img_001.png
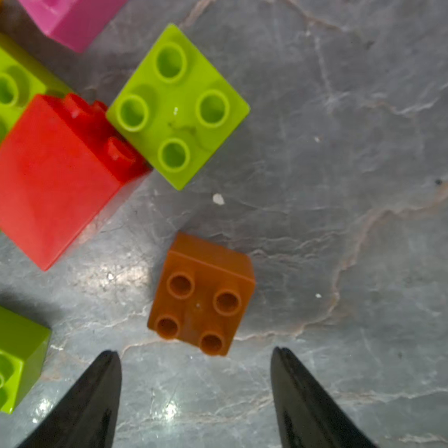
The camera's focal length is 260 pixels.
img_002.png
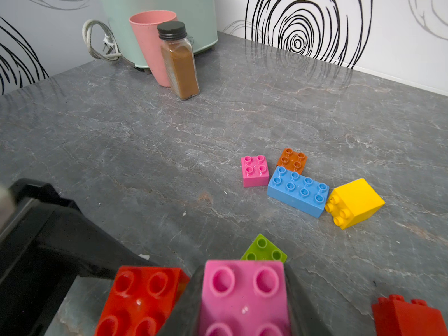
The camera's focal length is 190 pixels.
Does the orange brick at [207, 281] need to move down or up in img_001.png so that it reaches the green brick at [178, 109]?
Up
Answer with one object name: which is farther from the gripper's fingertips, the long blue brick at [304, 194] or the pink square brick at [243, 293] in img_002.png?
The long blue brick
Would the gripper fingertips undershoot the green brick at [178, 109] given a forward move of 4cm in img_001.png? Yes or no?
No
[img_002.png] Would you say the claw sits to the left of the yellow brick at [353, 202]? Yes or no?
Yes
